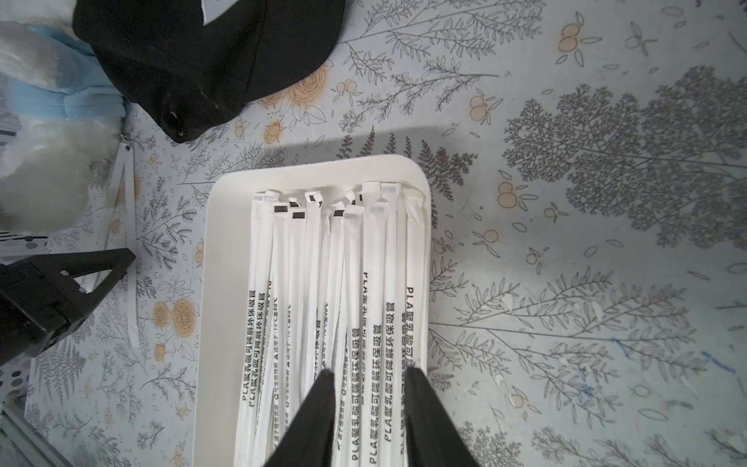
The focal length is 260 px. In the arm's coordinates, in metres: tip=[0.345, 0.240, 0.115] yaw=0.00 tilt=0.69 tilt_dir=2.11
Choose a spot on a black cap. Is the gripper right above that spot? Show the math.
Black cap: pixel (202, 53)
Spot straight below the gripper: (421, 330)
Offset right in the image ≈ -0.172 m
Offset up in the image ≈ 0.204 m
Image right, in the arm's axes = (cos(yaw), sin(yaw)) = (cos(0.00), sin(0.00)) = (1.000, 0.000)
Image up, in the arm's axes = (-sin(yaw), cos(yaw)) = (0.000, 1.000)
Move = offset right * image right + offset up * image up = -0.172 * (1.000, 0.000) + 0.204 * (0.000, 1.000) = (-0.172, 0.204) m
New position = tip + move = (0.345, 0.240) + (-0.172, 0.204) = (0.173, 0.444) m
Distance to move = sqrt((-0.172)^2 + 0.204^2) = 0.267 m
Lined up (within 0.02 m)? 0.267 >= 0.02, so no
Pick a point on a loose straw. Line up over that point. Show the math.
Loose straw: pixel (129, 202)
Spot straight below the gripper: (421, 330)
Offset right in the image ≈ -0.371 m
Offset up in the image ≈ 0.111 m
Image right, in the arm's axes = (cos(yaw), sin(yaw)) = (cos(0.00), sin(0.00)) = (1.000, 0.000)
Image up, in the arm's axes = (-sin(yaw), cos(yaw)) = (0.000, 1.000)
Move = offset right * image right + offset up * image up = -0.371 * (1.000, 0.000) + 0.111 * (0.000, 1.000) = (-0.371, 0.111) m
New position = tip + move = (0.345, 0.240) + (-0.371, 0.111) = (-0.026, 0.351) m
Distance to move = sqrt((-0.371)^2 + 0.111^2) = 0.387 m
Lined up before the move (within 0.02 m)? 0.387 >= 0.02, so no
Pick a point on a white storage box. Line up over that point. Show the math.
White storage box: pixel (218, 283)
Spot straight below the gripper: (421, 330)
Offset right in the image ≈ -0.171 m
Offset up in the image ≈ 0.024 m
Image right, in the arm's axes = (cos(yaw), sin(yaw)) = (cos(0.00), sin(0.00)) = (1.000, 0.000)
Image up, in the arm's axes = (-sin(yaw), cos(yaw)) = (0.000, 1.000)
Move = offset right * image right + offset up * image up = -0.171 * (1.000, 0.000) + 0.024 * (0.000, 1.000) = (-0.171, 0.024) m
New position = tip + move = (0.345, 0.240) + (-0.171, 0.024) = (0.174, 0.264) m
Distance to move = sqrt((-0.171)^2 + 0.024^2) = 0.173 m
Lined up before the move (within 0.02 m)? 0.173 >= 0.02, so no
